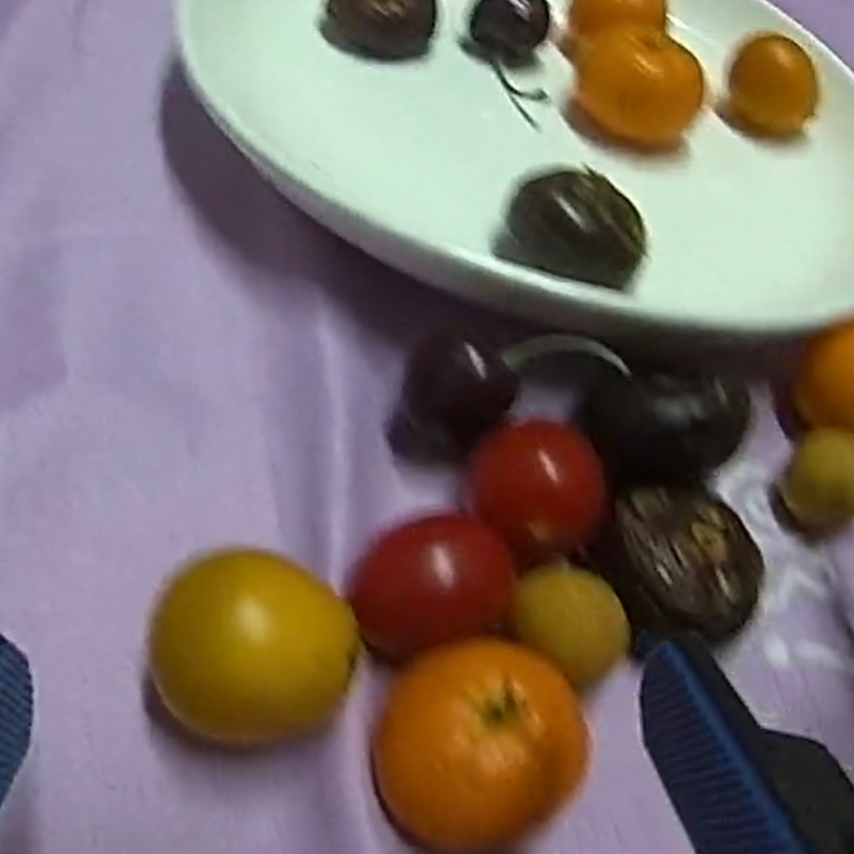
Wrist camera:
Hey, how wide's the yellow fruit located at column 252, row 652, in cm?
about 3.5 cm
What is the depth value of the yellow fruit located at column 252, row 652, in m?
about 0.145 m
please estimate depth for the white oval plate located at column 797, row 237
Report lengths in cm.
about 27.5 cm
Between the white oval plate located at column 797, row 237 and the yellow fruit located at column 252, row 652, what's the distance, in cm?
about 23.0 cm
